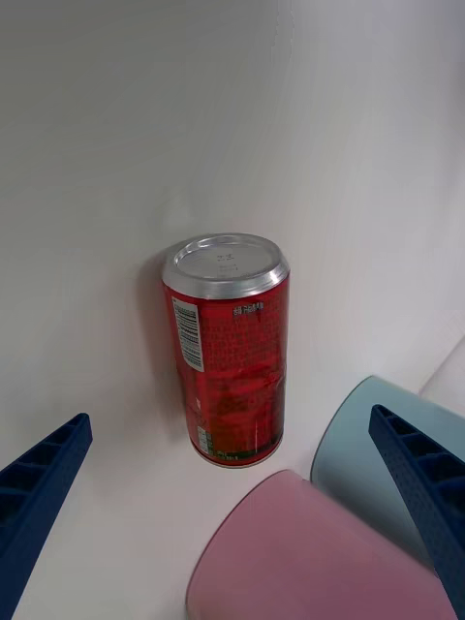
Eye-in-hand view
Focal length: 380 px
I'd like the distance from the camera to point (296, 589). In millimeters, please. About 255 millimeters.
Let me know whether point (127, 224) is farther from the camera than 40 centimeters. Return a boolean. False
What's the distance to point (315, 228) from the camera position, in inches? About 9.4 inches.
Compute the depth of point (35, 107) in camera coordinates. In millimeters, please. About 111 millimeters.
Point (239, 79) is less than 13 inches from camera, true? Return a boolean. True
